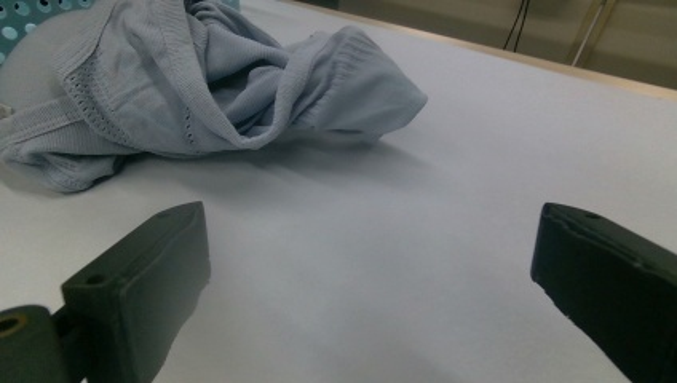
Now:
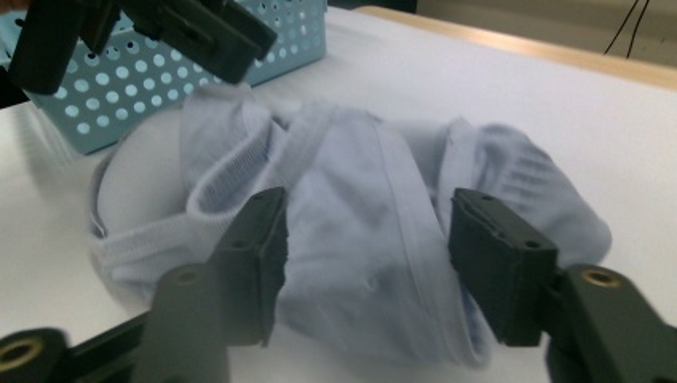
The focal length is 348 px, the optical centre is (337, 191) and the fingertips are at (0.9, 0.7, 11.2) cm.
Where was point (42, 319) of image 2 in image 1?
out of view
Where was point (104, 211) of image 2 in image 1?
[7, 92]
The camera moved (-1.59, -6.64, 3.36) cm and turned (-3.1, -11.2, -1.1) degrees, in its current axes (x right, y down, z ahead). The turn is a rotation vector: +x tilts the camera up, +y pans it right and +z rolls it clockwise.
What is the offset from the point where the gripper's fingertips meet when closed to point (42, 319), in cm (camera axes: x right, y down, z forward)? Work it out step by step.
Same point in image 1: out of view, so can't triangulate
Depth ≈ 17.9 cm
Right of the camera ≈ -15.4 cm
Down from the camera ≈ 6.7 cm
From the fingertips = (right, down, depth) - fingertips = (-15.4, 6.7, 17.9) - (0.9, 0.7, 11.2) = (-16.3, 6.0, 6.7) cm
Would the fingertips close on that exact spot? no
